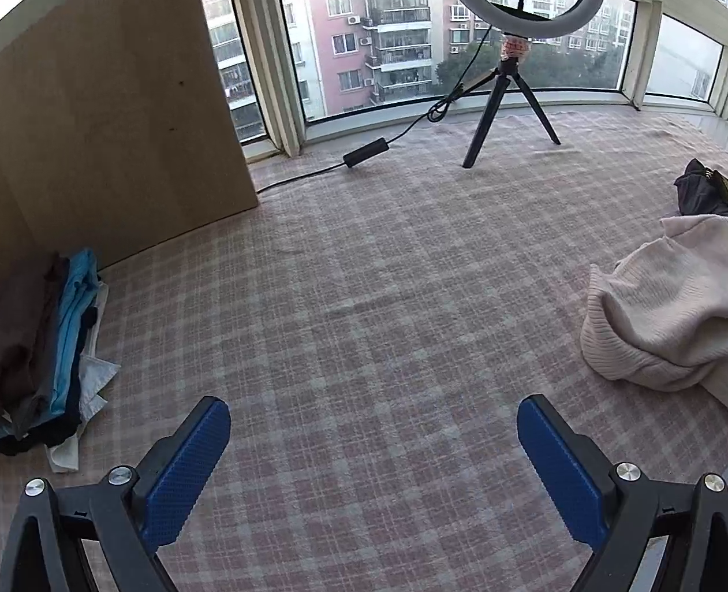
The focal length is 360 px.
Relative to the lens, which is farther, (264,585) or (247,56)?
(247,56)

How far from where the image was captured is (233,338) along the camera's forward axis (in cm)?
34.6

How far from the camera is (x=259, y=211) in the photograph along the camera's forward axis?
0.465 m

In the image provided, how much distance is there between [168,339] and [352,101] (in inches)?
19.42

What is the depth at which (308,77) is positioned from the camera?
0.512 metres

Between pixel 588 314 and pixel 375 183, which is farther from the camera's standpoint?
pixel 375 183

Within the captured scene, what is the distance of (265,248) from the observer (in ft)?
1.371

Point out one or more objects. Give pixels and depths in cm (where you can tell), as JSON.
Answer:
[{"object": "pink checked cloth", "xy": [379, 308], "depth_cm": 34.8}, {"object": "windows", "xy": [373, 42]}, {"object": "black tripod", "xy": [492, 105], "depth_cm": 44.0}]

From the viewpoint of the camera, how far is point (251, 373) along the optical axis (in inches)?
12.59

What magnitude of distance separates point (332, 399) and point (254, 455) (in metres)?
0.085

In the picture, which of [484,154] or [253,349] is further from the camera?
[484,154]

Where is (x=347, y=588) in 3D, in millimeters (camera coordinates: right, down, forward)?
(-15, 220, 201)

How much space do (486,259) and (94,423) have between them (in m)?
0.477

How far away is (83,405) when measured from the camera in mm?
290

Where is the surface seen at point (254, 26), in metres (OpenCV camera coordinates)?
(-0.156, -0.372, 0.372)

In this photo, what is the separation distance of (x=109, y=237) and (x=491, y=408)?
1.738ft

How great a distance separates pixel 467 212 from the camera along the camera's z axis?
41.7 centimetres

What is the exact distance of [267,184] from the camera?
50.1 centimetres
